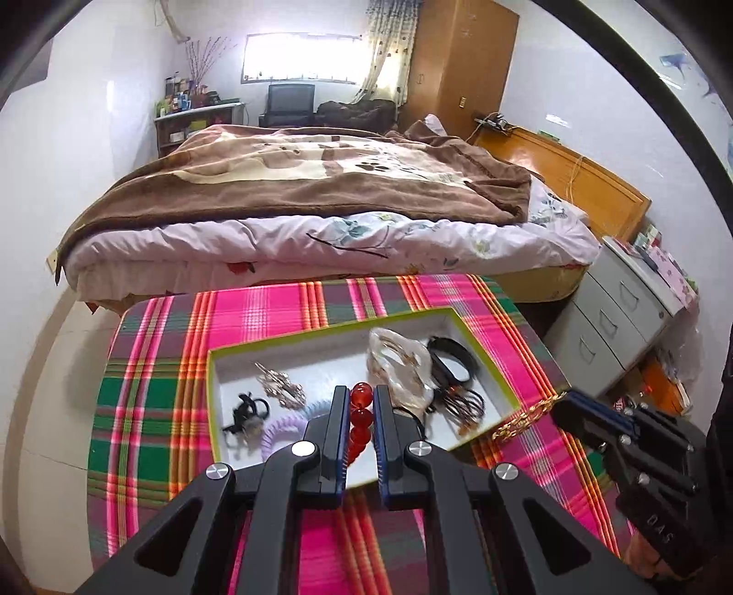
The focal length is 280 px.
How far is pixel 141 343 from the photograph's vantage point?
26.3cm

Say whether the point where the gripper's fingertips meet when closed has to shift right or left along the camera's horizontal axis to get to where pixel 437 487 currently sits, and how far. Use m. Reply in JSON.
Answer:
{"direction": "right", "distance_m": 0.020}

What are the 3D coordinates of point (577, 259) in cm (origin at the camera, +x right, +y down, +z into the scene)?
(81.3, -23.2, 82.8)

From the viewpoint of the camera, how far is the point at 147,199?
0.536 m

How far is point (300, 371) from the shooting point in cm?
27.9

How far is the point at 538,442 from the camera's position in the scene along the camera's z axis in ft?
0.825

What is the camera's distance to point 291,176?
80.2 centimetres

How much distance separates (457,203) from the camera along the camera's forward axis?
2.886ft

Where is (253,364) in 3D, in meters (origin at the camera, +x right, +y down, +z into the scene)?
(-0.111, 0.045, 0.268)

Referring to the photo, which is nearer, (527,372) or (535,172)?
(527,372)

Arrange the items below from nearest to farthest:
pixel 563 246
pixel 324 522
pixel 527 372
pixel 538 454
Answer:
pixel 324 522 → pixel 538 454 → pixel 527 372 → pixel 563 246

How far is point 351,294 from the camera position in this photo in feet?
1.232

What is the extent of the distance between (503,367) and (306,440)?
0.310m

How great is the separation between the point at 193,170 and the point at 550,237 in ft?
4.024

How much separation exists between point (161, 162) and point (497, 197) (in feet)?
4.233

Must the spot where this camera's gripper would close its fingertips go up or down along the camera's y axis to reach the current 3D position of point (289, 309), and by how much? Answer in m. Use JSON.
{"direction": "up", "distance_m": 0.049}

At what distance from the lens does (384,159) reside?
114.0 centimetres

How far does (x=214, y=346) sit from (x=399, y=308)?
0.777 ft

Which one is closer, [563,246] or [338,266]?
[338,266]

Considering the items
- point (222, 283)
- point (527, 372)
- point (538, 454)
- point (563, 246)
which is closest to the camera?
point (538, 454)

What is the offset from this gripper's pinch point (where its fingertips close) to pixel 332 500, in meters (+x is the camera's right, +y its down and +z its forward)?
(-0.008, 0.015, -0.064)

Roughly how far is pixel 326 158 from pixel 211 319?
100.6 centimetres

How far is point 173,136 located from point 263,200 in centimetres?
205.7

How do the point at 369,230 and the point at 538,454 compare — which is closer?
the point at 538,454

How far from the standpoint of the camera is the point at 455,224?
728mm

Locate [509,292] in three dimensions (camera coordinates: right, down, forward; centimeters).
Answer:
(49.2, -9.4, 85.6)

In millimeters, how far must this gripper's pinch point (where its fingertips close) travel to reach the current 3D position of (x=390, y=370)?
126
